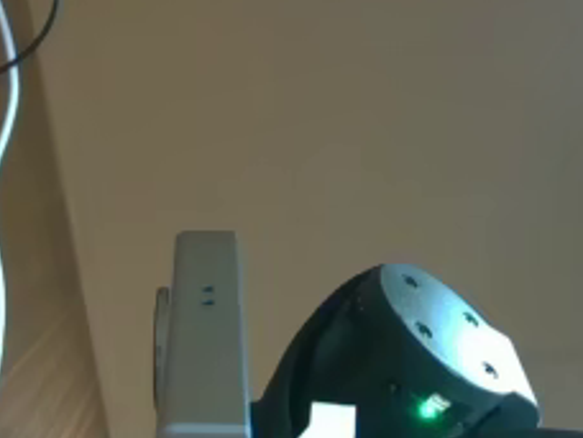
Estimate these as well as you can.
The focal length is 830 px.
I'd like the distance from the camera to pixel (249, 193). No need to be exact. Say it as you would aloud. ninety-one centimetres
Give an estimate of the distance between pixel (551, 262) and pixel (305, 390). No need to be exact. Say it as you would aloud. seventy-one centimetres
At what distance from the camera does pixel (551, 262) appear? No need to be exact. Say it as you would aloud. ninety-two centimetres
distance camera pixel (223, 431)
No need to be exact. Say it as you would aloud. eight centimetres
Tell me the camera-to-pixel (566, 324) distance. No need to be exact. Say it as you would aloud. ninety-four centimetres
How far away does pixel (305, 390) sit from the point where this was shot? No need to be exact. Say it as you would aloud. twenty-six centimetres
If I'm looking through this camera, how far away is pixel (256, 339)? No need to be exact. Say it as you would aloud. ninety-five centimetres
